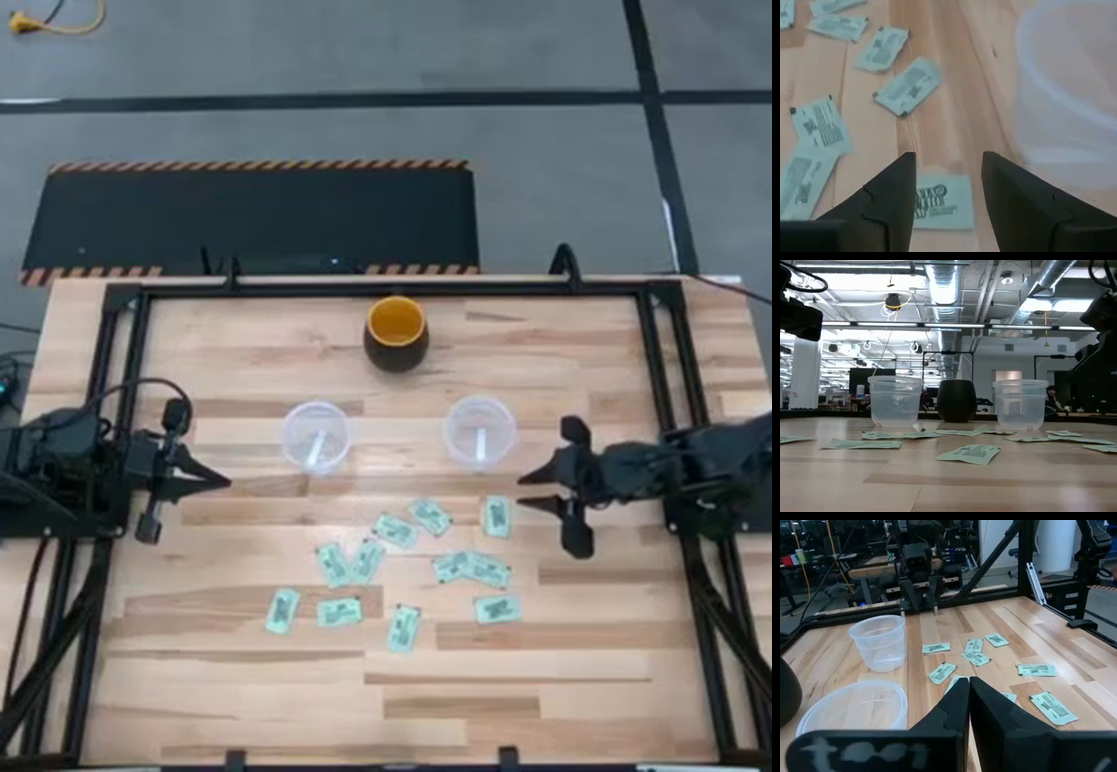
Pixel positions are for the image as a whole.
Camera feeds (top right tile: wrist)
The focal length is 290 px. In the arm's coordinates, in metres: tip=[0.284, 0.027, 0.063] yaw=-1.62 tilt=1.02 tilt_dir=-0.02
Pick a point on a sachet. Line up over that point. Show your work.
Sachet: pixel (939, 201)
Spot straight below the gripper: (946, 230)
Error right in the image ≈ -0.003 m
Error up in the image ≈ 0.018 m
Image right, in the arm's axes = (cos(yaw), sin(yaw)) = (cos(-1.62), sin(-1.62)) = (-0.049, -0.999)
Image up, in the arm's axes = (-sin(yaw), cos(yaw)) = (0.999, -0.049)
Move = error right × image right + error up × image up = -0.003 × (-0.049, -0.999) + 0.018 × (0.999, -0.049) = (0.018, 0.002) m
Target = tip + move = (0.284, 0.027) + (0.018, 0.002) = (0.302, 0.029) m
Length of the move = √(0.018² + 0.002²) = 0.018 m
Lined up before moving (within 0.02 m)? 0.018 < 0.02, so yes
